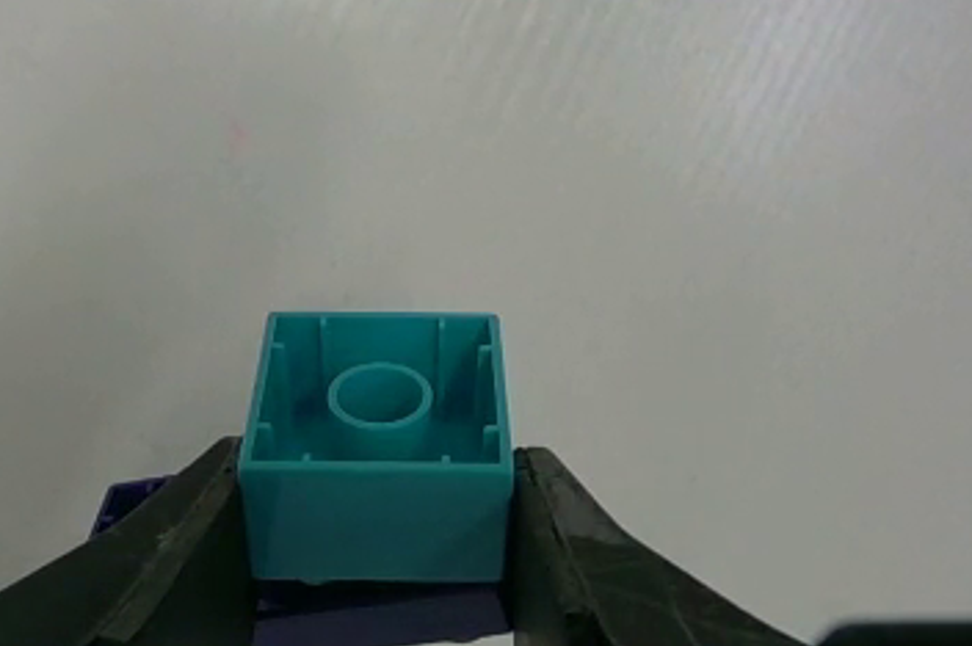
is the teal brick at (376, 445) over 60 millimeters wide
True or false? false
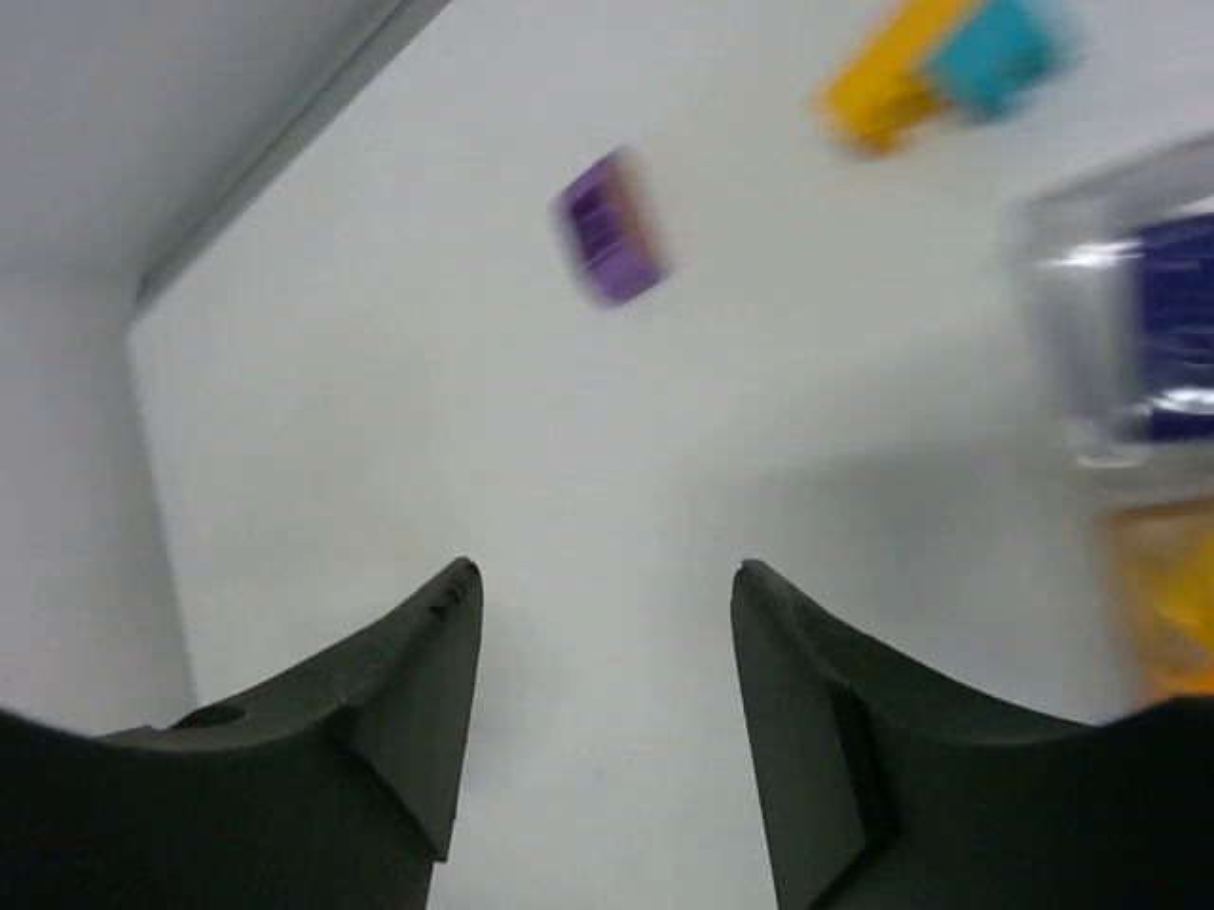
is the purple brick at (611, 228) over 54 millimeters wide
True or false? false
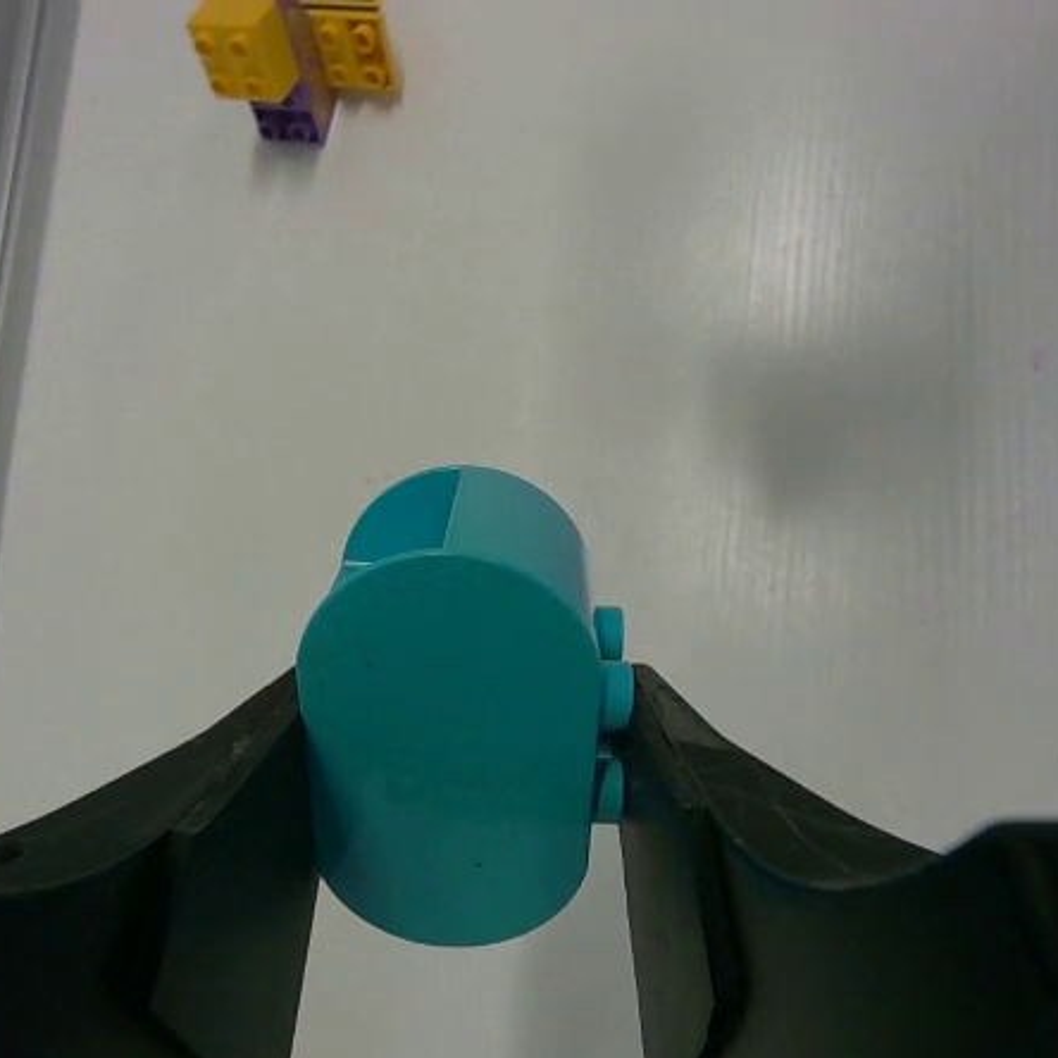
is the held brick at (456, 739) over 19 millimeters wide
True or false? true
